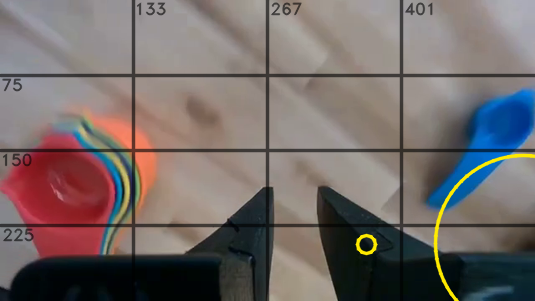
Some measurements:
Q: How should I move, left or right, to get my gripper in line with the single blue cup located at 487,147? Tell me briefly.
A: Right, as far as I can tell.
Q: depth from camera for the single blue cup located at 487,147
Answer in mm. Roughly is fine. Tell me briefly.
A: It's about 256 mm away.
